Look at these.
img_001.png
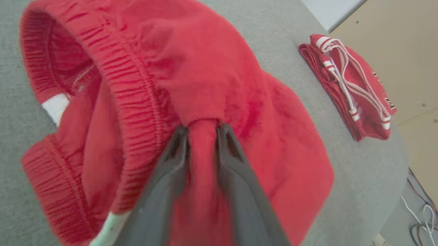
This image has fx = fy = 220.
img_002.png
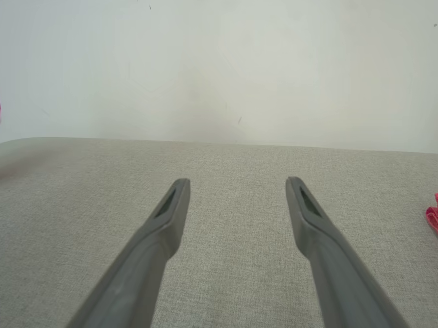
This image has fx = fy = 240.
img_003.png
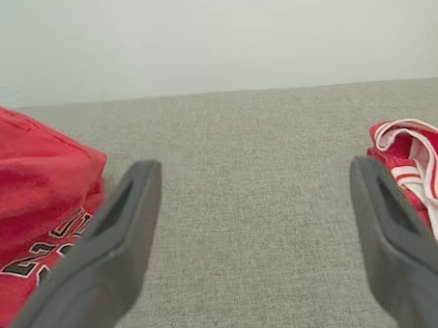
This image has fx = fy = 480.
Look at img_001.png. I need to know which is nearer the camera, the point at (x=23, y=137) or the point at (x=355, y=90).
the point at (x=23, y=137)
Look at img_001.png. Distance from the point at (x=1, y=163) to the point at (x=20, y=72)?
7 cm
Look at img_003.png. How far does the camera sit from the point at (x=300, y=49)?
64 cm
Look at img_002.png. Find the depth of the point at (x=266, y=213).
25 cm
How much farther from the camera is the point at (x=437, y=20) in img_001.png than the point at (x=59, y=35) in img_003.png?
17 cm
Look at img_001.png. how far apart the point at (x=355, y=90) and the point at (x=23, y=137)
35 cm
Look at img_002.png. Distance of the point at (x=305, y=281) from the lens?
18 cm
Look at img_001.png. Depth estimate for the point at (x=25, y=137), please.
12 cm
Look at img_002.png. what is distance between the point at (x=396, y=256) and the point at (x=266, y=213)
13 cm
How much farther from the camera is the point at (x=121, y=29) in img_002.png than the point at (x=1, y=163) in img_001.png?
46 cm
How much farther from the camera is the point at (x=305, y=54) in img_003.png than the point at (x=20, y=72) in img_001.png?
50 cm
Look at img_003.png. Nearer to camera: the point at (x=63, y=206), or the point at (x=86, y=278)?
the point at (x=86, y=278)
